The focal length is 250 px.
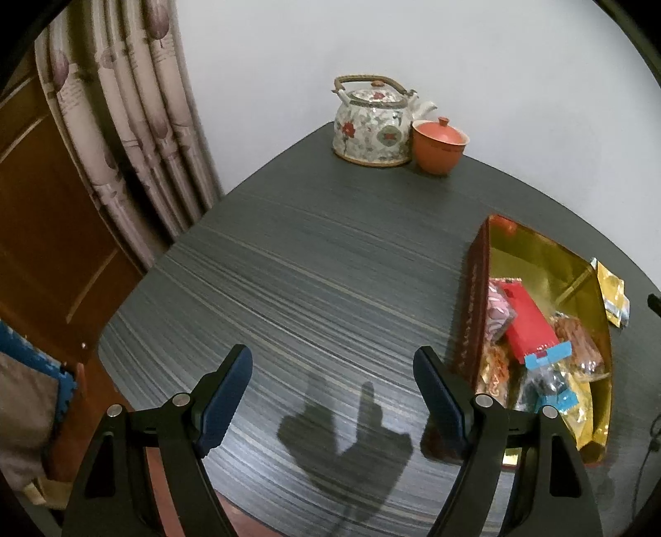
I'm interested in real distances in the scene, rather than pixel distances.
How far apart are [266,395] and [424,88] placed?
0.512 meters

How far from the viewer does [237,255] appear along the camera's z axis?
253mm

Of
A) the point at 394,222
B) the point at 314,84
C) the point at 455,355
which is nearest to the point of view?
the point at 455,355

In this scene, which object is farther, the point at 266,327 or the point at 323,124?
the point at 323,124

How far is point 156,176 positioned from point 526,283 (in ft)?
3.046

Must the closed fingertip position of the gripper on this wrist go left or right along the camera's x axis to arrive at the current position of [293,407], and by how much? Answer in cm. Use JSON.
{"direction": "left", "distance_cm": 2.8}

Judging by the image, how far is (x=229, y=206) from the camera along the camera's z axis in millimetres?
303

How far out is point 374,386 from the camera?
0.178m

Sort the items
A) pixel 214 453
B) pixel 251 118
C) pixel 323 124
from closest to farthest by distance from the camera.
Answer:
pixel 214 453, pixel 323 124, pixel 251 118

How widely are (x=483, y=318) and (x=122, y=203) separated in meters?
0.857

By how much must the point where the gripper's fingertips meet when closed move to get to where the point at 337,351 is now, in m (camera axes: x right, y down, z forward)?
(0.005, 0.022, 0.065)

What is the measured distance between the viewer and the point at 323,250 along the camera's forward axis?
0.256 metres

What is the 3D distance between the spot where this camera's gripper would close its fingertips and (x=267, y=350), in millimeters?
85

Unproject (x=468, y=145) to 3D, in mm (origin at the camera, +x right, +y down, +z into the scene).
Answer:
(260, -253, 382)

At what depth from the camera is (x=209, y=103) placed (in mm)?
570

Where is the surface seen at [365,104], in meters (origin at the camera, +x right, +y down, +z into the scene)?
(0.048, -0.242, 0.291)

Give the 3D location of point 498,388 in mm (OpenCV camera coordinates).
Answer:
(126, 82, 148)

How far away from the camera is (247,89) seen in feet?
1.619

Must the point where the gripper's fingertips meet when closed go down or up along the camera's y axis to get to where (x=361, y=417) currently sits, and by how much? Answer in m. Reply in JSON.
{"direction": "down", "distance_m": 0.065}

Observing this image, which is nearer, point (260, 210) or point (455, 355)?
point (455, 355)

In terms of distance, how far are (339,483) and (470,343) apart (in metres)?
0.139

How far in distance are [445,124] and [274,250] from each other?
0.971 feet

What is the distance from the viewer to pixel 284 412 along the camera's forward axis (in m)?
0.166

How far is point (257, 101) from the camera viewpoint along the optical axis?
517 mm

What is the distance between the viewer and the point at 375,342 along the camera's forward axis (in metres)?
0.199

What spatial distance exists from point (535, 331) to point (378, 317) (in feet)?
0.463

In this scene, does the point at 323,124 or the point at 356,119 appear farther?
the point at 323,124
